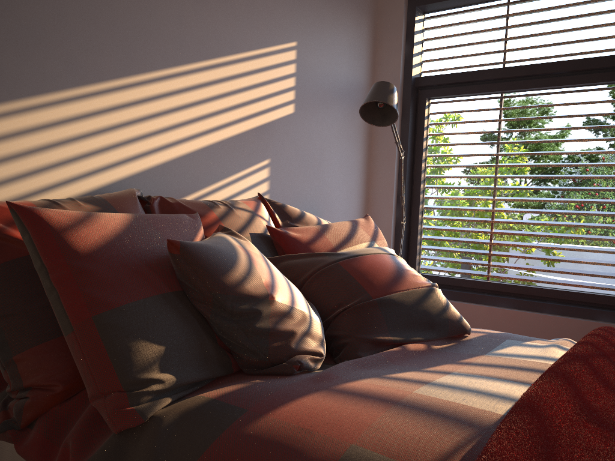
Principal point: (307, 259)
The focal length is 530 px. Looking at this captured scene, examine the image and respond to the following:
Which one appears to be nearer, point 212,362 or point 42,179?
point 212,362

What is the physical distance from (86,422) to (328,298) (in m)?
0.88

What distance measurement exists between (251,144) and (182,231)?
106 centimetres

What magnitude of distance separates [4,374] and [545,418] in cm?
132

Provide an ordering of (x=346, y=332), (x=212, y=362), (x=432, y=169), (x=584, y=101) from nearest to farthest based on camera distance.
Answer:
(x=212, y=362)
(x=346, y=332)
(x=584, y=101)
(x=432, y=169)

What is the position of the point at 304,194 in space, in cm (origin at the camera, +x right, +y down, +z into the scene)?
(-2, -37, 306)

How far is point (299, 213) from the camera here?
2558mm

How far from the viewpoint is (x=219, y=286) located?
1445mm

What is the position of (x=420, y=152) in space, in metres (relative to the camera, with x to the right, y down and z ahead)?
(0.76, -0.72, 3.57)

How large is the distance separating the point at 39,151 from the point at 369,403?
54.9 inches

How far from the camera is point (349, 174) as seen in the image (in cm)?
344

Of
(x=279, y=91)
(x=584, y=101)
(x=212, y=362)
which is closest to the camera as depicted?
(x=212, y=362)

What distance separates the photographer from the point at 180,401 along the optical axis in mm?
1307

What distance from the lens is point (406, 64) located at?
3509 mm

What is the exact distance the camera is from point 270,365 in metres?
1.48

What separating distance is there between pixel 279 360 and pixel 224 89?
4.93 feet

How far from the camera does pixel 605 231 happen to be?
301 centimetres

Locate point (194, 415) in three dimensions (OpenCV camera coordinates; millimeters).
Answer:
(-263, 363, 1236)

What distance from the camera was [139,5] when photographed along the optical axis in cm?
207

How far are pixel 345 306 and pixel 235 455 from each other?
0.81 m

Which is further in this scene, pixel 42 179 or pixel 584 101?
pixel 584 101

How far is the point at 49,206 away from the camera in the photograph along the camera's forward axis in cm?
160

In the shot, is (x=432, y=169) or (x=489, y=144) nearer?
(x=489, y=144)
